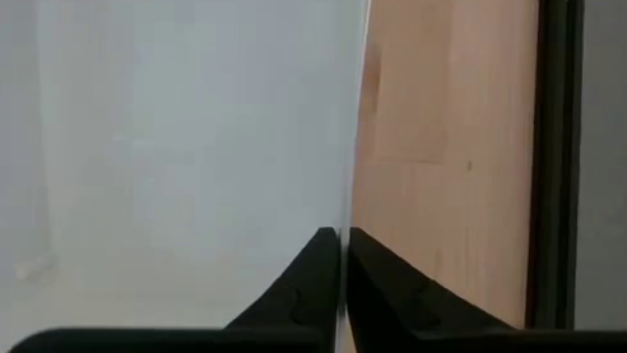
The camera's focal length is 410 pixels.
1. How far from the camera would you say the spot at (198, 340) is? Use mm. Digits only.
35
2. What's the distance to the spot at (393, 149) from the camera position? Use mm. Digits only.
260
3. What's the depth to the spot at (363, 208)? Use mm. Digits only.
254
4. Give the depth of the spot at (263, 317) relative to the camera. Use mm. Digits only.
61
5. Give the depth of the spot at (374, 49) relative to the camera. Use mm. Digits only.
265
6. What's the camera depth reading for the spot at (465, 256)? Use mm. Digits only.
258
